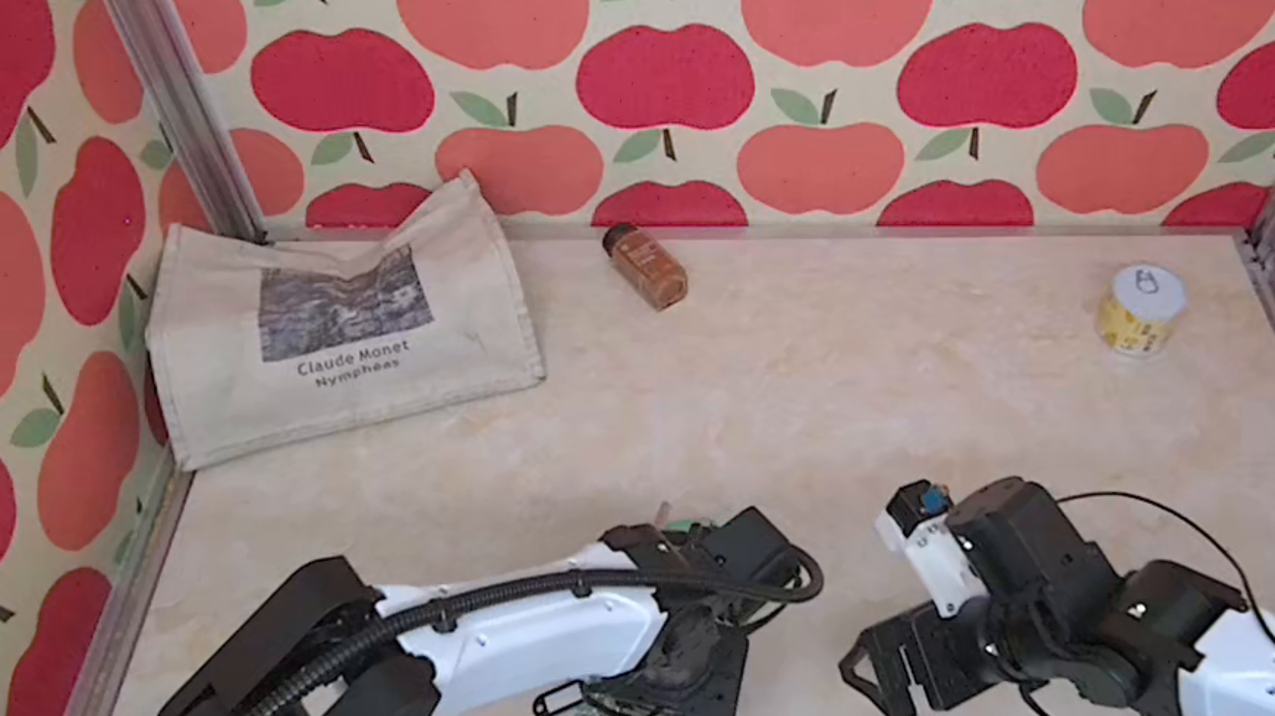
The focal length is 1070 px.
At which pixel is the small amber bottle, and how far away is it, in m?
(644, 261), 1.162 m
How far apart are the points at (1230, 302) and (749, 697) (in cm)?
69.3
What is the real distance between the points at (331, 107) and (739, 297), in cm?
48.9
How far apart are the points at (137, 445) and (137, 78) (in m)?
0.370
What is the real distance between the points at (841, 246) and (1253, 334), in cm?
45.2
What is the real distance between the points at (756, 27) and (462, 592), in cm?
74.1
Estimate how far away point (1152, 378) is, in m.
1.107
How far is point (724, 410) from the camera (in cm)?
108.8
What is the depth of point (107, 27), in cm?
103.5
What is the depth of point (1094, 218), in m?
1.260
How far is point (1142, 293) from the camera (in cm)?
110.8
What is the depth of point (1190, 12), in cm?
106.4
